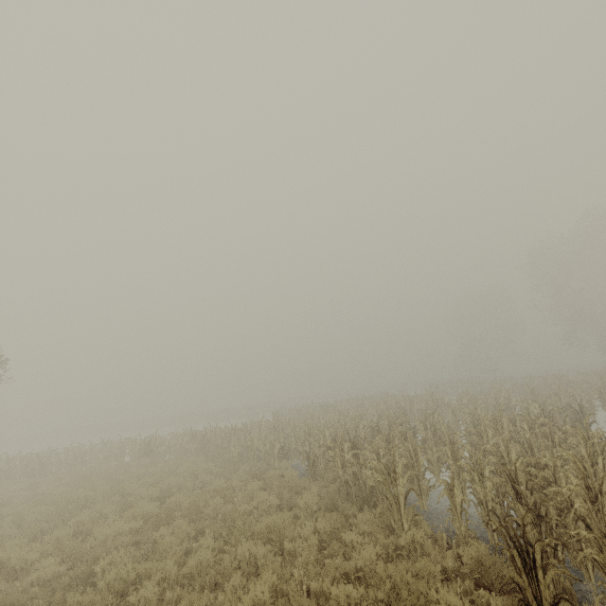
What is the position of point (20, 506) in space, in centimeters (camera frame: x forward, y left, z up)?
(1181, 1102, -792)

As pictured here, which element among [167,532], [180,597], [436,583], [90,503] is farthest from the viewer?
[90,503]

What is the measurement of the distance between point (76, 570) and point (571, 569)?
9.93 m

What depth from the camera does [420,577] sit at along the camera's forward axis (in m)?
5.10

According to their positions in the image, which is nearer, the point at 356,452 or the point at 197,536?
the point at 197,536

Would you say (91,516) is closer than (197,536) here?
No

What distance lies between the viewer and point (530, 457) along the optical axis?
6.66 metres

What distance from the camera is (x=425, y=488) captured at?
26.8 feet

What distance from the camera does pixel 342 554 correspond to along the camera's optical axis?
616 centimetres

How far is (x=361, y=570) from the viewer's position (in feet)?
18.4

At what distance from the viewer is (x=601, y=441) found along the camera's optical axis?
7.44 meters

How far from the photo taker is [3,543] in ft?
30.4

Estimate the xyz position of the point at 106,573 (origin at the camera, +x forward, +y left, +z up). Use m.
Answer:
(5.98, 3.88, -5.33)

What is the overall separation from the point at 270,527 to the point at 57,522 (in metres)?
8.04

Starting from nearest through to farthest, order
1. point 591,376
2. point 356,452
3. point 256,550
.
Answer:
point 256,550
point 356,452
point 591,376

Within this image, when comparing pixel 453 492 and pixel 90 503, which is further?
pixel 90 503

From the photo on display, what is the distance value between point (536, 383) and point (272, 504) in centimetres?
2813

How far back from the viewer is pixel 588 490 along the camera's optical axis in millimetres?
4734

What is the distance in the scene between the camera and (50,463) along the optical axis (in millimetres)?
19656
